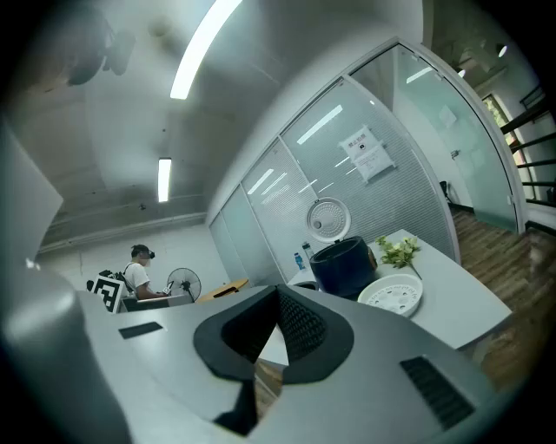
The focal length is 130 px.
1. With the point at [268, 163] as zero, what's the depth of the point at [222, 122], in meters? Roughly is fine.
About 0.3 metres
2. With the point at [272, 281] as zero, what's the depth of the point at [200, 232], in meters? Roughly is fine.
About 1.3 metres
3. What distance is the point at [159, 280] from the camera at, in meters? Roughly is fine.
About 2.4 metres
4. Estimate the distance from the camera to the point at [223, 213]. (in meters) Roughly is fine.
About 3.0 metres
5. How distant is the point at [222, 122] from the point at [223, 213], in meters? Roughly is fine.
About 2.0 metres
